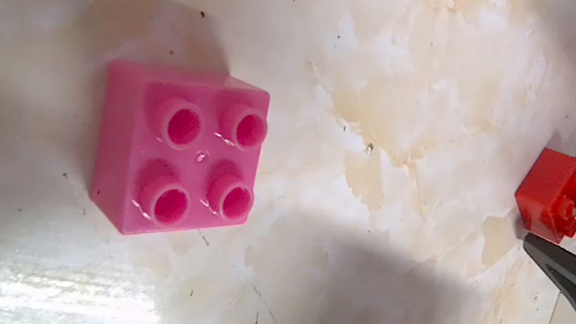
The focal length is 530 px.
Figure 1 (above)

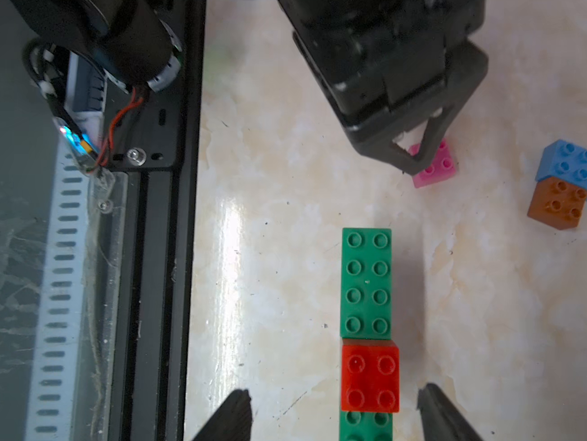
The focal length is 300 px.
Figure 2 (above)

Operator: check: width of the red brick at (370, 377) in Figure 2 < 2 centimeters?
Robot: No
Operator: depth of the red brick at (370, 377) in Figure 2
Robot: About 16.2 centimeters.
